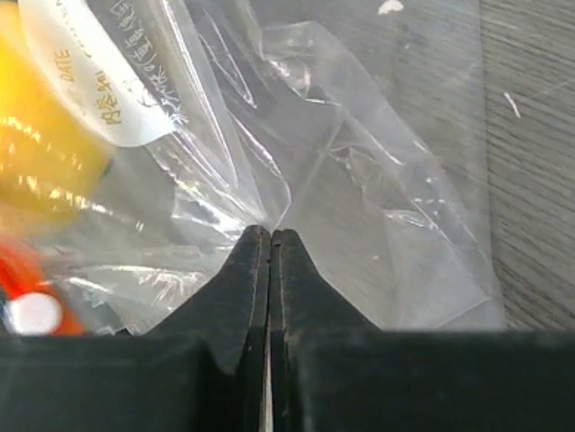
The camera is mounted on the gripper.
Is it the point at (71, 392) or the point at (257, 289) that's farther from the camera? the point at (257, 289)
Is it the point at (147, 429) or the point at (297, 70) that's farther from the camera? the point at (297, 70)
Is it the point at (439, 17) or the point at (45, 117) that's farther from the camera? the point at (439, 17)
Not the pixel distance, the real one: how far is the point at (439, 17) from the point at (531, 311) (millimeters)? 107 millimetres
